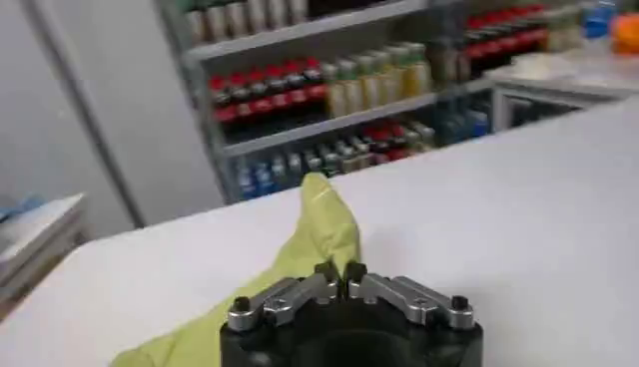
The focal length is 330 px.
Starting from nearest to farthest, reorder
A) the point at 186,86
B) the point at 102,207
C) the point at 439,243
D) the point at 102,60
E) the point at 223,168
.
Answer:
the point at 439,243, the point at 186,86, the point at 223,168, the point at 102,60, the point at 102,207

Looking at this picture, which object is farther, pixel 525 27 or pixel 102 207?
pixel 102 207

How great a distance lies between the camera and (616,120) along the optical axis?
1.961 ft

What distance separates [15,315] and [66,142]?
160.0 cm

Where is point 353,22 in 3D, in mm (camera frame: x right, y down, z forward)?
(123, -612, 1215)

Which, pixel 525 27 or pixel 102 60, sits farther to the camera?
pixel 102 60

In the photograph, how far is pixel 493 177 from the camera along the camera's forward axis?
50.6 centimetres

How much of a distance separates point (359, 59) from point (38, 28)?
1.487m

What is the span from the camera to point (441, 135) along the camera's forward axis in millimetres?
1417

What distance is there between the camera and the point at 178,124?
173.8 cm

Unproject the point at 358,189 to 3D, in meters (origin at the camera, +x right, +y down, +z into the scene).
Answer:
(0.065, 0.004, 0.561)

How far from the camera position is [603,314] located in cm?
26.6

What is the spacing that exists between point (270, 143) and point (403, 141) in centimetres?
56.4

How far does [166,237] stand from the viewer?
0.558 m

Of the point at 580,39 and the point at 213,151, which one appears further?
the point at 580,39

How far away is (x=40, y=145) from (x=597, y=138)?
7.293ft

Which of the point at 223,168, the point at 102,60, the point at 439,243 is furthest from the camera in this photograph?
the point at 102,60

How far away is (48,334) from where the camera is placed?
0.395 meters

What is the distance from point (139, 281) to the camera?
0.454 m

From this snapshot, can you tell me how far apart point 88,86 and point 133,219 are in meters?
0.750

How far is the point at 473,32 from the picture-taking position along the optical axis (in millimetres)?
1335

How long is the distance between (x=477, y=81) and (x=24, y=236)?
1.517 m

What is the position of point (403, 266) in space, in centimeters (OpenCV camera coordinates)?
(9.3, 8.8, 36.7)
